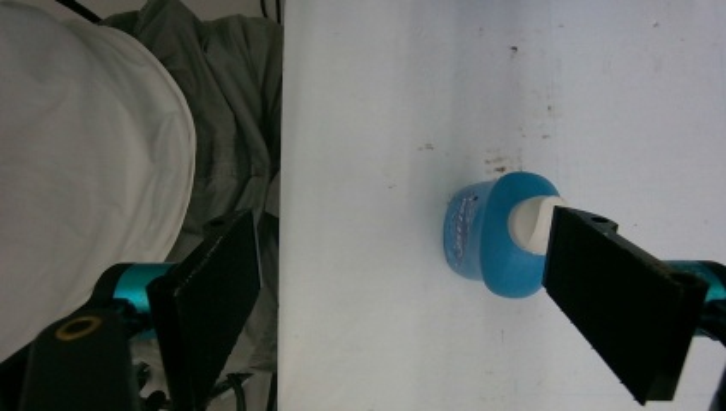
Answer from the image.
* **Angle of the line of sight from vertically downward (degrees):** 5°
